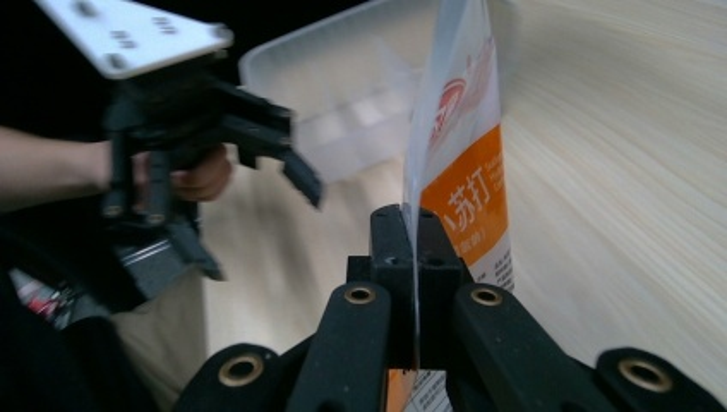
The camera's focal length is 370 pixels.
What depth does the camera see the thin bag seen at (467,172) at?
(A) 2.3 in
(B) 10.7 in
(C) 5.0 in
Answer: (C) 5.0 in
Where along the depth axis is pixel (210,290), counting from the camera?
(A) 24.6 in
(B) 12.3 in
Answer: (B) 12.3 in
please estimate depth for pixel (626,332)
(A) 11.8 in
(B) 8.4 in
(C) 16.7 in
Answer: (B) 8.4 in
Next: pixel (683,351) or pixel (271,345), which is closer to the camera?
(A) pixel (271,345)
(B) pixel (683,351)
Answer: (B) pixel (683,351)
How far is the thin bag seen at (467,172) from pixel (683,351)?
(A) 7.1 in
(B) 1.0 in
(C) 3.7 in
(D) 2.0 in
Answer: (A) 7.1 in
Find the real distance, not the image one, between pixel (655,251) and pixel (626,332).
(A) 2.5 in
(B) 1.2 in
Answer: (A) 2.5 in
